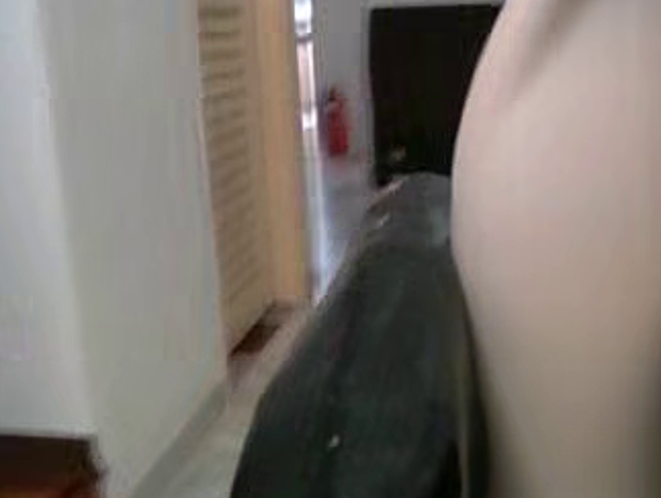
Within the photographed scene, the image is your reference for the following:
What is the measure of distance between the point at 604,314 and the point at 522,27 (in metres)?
0.024

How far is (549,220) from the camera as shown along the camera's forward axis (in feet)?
0.210

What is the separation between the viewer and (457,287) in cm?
7.1

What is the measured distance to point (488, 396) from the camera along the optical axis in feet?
0.238

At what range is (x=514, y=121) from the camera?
0.211 feet

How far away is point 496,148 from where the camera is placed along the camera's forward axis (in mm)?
66

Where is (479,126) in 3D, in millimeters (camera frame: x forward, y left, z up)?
(67, -13, 10)

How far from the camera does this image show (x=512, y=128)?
0.211 feet

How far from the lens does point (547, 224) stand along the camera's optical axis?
0.211ft

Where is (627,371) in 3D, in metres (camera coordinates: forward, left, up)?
(0.067, -0.025, -0.010)

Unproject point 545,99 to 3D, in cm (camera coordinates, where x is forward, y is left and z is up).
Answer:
(6.2, -1.7, 1.2)

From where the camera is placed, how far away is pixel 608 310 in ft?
0.214

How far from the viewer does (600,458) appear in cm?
7.0

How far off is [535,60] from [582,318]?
21mm
